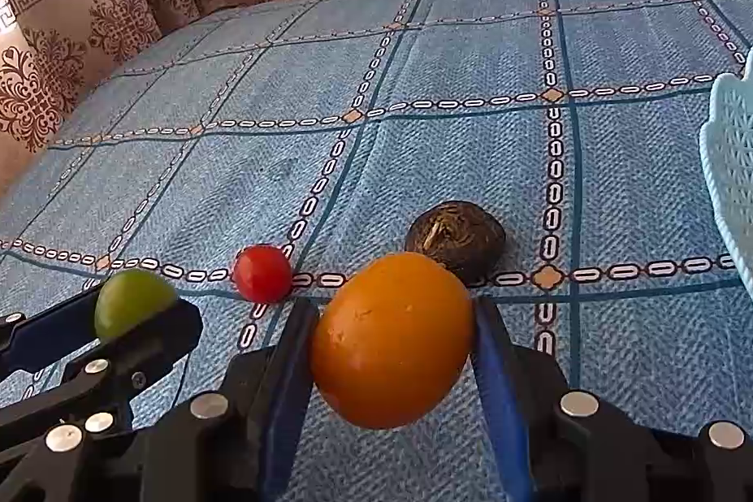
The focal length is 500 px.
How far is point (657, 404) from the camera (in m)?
0.140
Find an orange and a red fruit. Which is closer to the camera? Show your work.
Orange: at (391, 341), depth ~ 10.3 cm
Red fruit: at (261, 271), depth ~ 21.5 cm
Compare the depths: 10.3 < 21.5
Closer: orange
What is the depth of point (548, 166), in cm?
24.1
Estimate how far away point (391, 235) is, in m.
0.235
